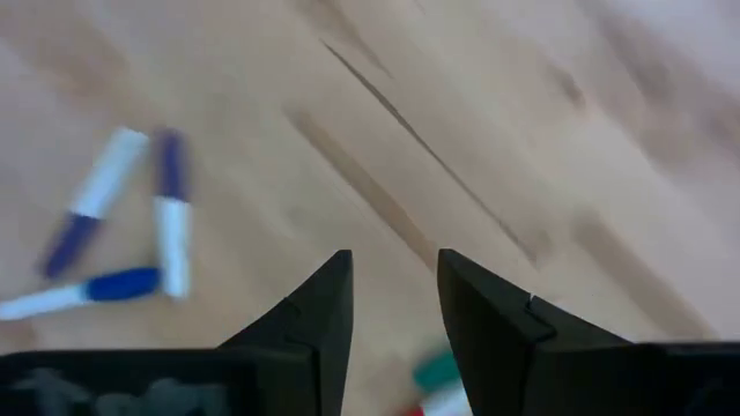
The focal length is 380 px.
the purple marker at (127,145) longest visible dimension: 9.1 centimeters
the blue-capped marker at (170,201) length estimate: 9.0 centimeters
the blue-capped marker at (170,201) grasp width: 1.9 centimeters
